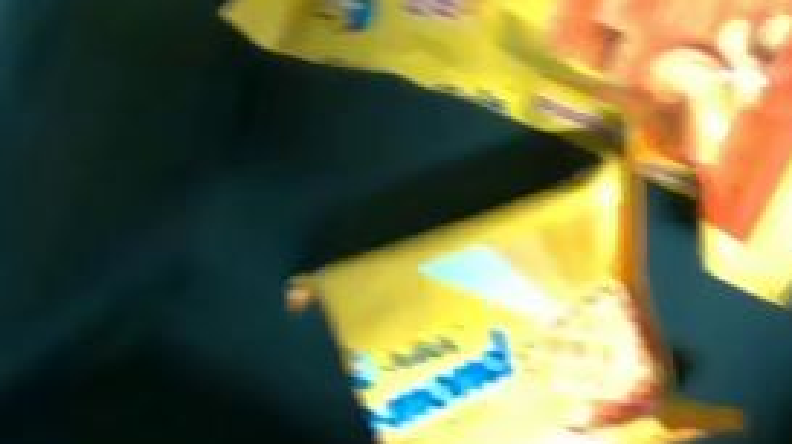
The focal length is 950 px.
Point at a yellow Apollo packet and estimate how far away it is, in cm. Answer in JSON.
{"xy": [491, 317], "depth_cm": 17.8}
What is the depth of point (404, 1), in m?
0.176
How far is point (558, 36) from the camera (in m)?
0.167
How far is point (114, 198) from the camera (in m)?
0.181
